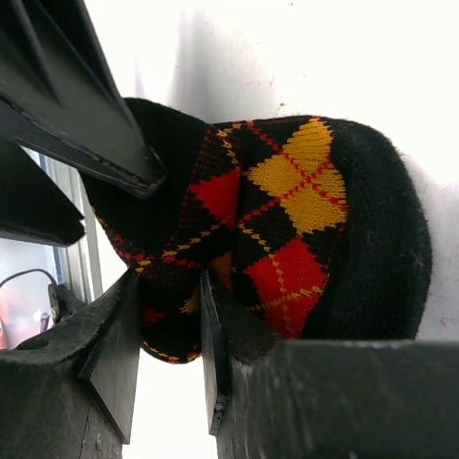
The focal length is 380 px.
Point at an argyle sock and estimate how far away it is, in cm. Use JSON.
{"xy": [299, 206], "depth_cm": 11.4}
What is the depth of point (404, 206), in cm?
9.0
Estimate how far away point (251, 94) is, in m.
0.134
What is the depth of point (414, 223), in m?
0.089
